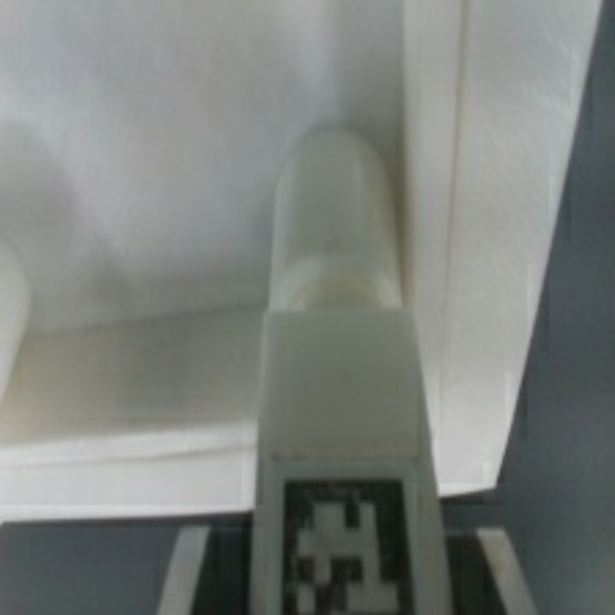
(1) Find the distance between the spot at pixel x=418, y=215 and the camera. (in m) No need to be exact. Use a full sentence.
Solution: The z-distance from the camera to the spot at pixel x=418, y=215 is 0.09 m.
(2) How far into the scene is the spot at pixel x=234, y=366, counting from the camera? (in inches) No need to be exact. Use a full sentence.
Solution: Measured from the camera, the spot at pixel x=234, y=366 is 5 in away.
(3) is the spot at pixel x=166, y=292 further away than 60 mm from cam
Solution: Yep
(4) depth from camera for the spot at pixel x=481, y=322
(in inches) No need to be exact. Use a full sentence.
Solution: Measured from the camera, the spot at pixel x=481, y=322 is 4 in away.
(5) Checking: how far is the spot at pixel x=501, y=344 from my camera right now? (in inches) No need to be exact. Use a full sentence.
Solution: The camera sees the spot at pixel x=501, y=344 at a depth of 4 in.
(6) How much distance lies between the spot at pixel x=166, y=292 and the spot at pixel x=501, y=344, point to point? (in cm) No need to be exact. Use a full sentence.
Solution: The spot at pixel x=501, y=344 lies at a distance from the spot at pixel x=166, y=292 of about 10 cm.
